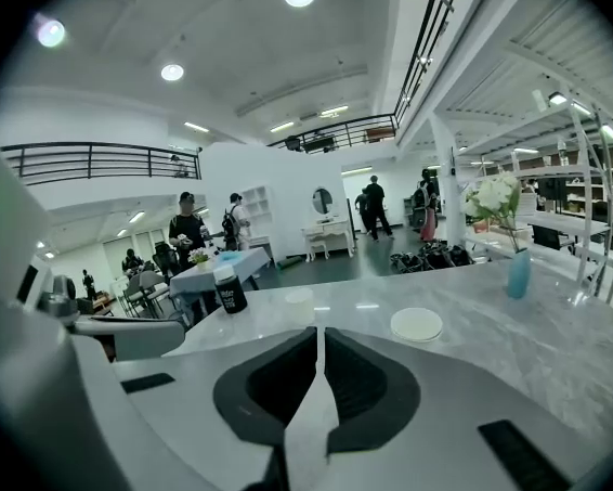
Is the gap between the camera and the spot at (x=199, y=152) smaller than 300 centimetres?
No
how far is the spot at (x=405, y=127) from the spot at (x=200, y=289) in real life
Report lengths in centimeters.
~476 centimetres
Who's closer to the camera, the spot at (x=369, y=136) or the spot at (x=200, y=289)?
The spot at (x=200, y=289)
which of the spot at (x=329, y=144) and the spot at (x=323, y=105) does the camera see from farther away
The spot at (x=323, y=105)
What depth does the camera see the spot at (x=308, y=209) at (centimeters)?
~369 centimetres
